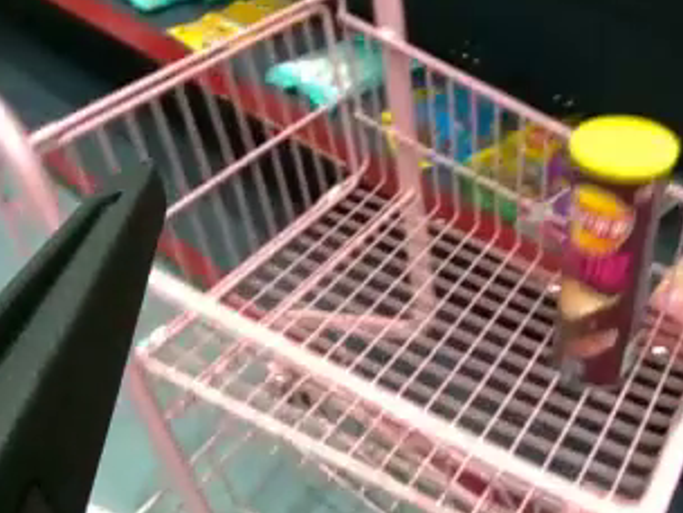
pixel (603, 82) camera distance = 100.0 cm
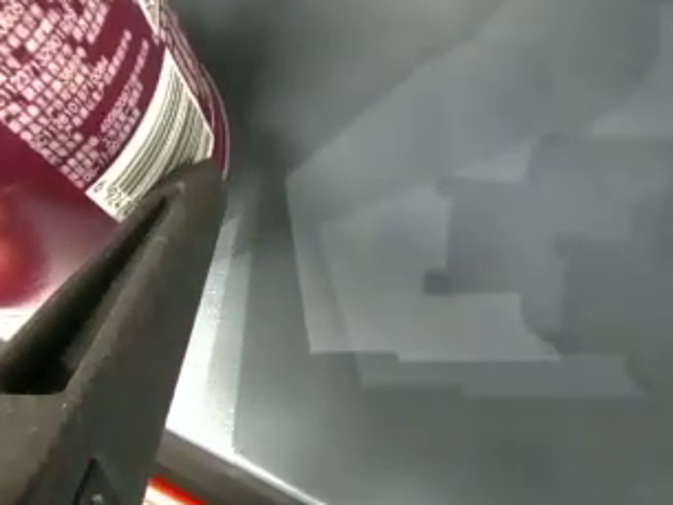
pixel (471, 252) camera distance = 15.5 cm
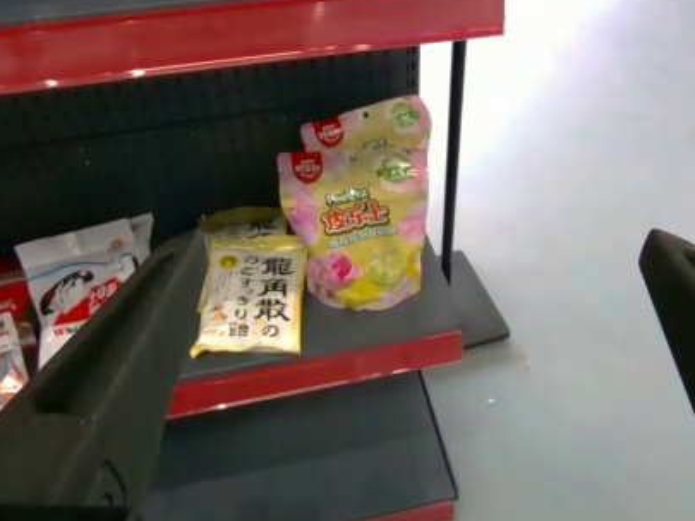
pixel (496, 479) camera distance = 107.6 cm
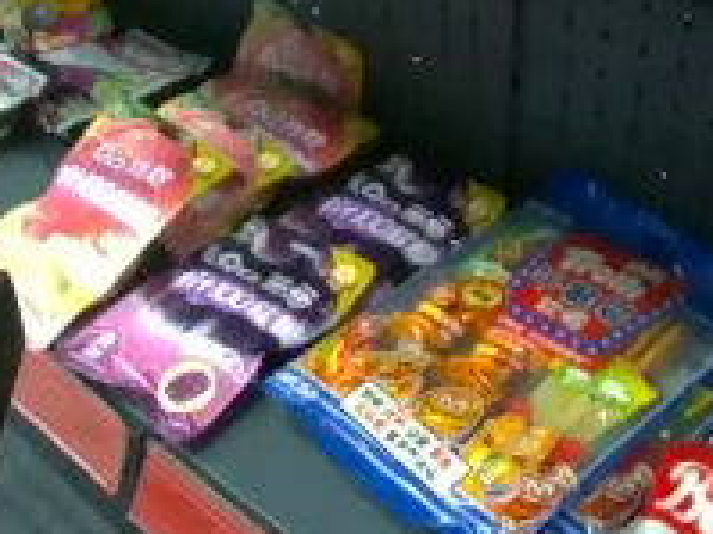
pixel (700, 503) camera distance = 51.2 cm
